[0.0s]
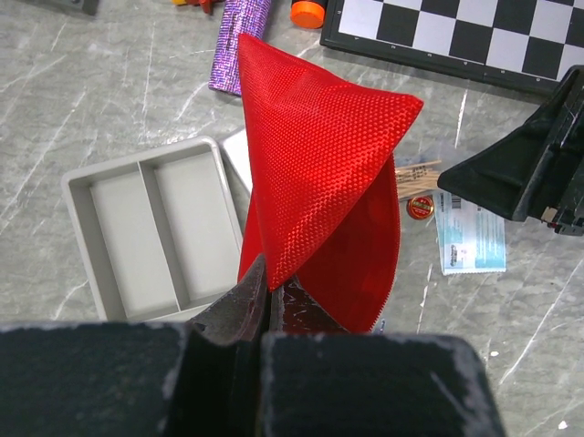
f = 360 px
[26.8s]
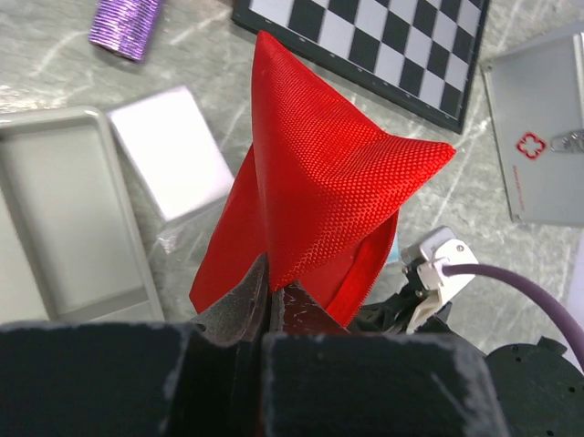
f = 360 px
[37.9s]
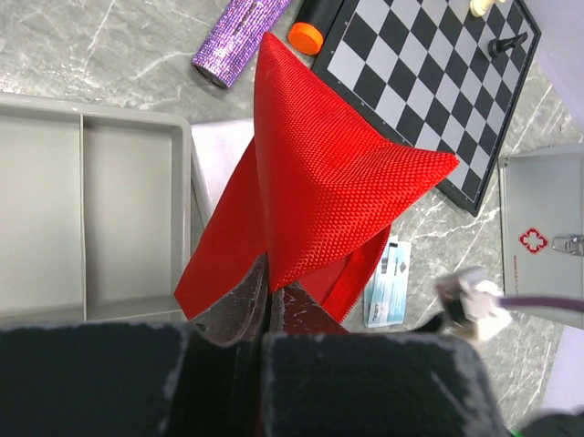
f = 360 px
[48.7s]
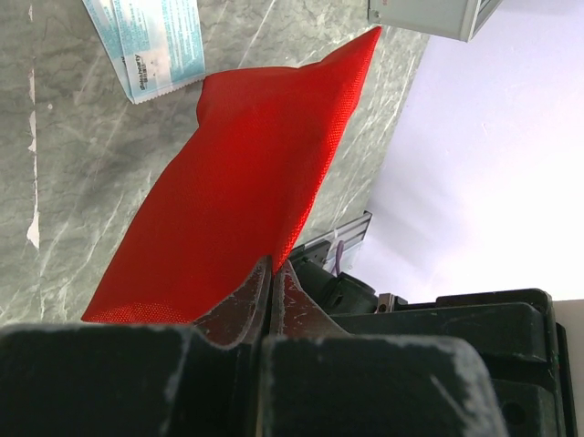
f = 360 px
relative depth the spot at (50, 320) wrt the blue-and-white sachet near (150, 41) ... 3.7 centimeters
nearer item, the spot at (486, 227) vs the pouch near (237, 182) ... the pouch near (237, 182)
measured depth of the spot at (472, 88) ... 62.0 centimeters
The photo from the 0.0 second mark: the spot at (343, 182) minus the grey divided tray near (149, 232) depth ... -25.3 centimeters
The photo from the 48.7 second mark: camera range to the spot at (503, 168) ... 61.7 centimeters
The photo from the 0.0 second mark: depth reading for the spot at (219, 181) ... 35.0 centimeters
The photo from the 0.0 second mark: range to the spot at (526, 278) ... 36.4 centimeters
